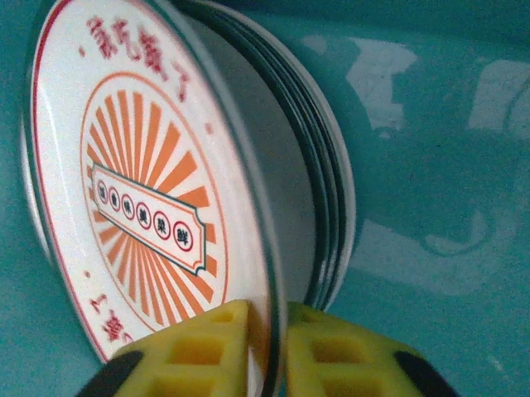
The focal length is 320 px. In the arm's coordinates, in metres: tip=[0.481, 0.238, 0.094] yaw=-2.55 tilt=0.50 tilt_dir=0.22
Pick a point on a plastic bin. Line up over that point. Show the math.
Plastic bin: at (439, 165)
Spot straight below the gripper: (269, 317)
Error right in the picture ≈ 0.039 m
Error up in the picture ≈ 0.036 m
Picture right, in the arm's axes = (cos(yaw), sin(yaw)) = (cos(-2.55), sin(-2.55)) = (-0.830, -0.558)
Picture up, in the arm's axes = (-sin(yaw), cos(yaw)) = (0.558, -0.830)
Move = error right * picture right + error up * picture up = 0.039 * (-0.830, -0.558) + 0.036 * (0.558, -0.830) = (-0.012, -0.052) m
New position = tip + move = (0.481, 0.238) + (-0.012, -0.052) = (0.469, 0.186) m
Length of the move = sqrt((-0.012)^2 + (-0.052)^2) = 0.053 m
Lined up to begin with (within 0.02 m)? 0.053 >= 0.02, so no
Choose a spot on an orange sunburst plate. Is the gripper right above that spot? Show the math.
Orange sunburst plate: at (141, 190)
Spot straight below the gripper: (269, 317)
Error right in the picture ≈ -0.066 m
Error up in the picture ≈ 0.027 m
Picture right, in the arm's axes = (cos(yaw), sin(yaw)) = (cos(-2.55), sin(-2.55)) = (-0.830, -0.558)
Picture up, in the arm's axes = (-sin(yaw), cos(yaw)) = (0.558, -0.830)
Move = error right * picture right + error up * picture up = -0.066 * (-0.830, -0.558) + 0.027 * (0.558, -0.830) = (0.070, 0.014) m
New position = tip + move = (0.481, 0.238) + (0.070, 0.014) = (0.551, 0.252) m
Length of the move = sqrt(0.070^2 + 0.014^2) = 0.071 m
Lined up (within 0.02 m)? 0.071 >= 0.02, so no
